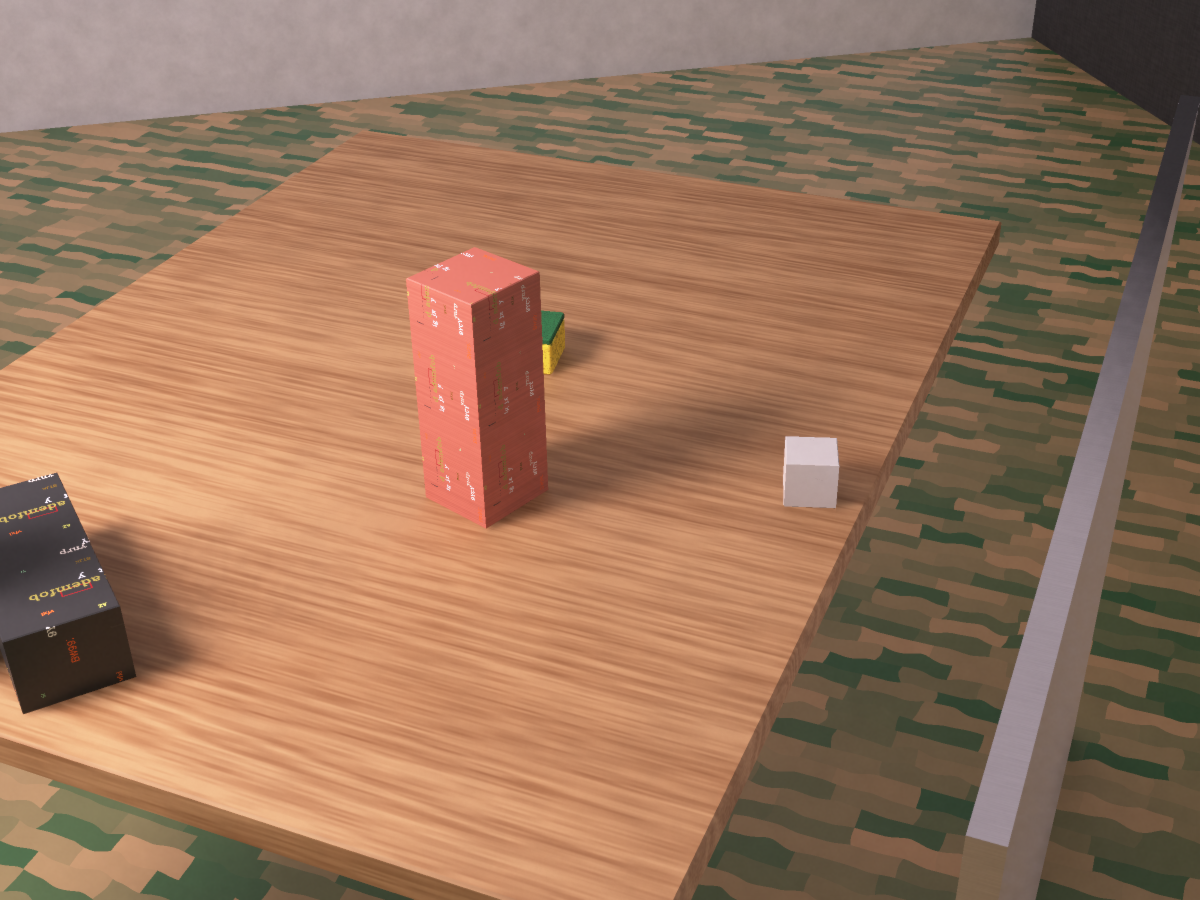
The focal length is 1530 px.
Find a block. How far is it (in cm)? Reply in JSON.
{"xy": [810, 472], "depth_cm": 124.1}
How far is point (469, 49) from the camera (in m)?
4.25
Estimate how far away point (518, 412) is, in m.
1.22
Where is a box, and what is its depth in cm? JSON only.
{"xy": [55, 600], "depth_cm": 106.3}
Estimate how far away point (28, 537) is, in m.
1.13
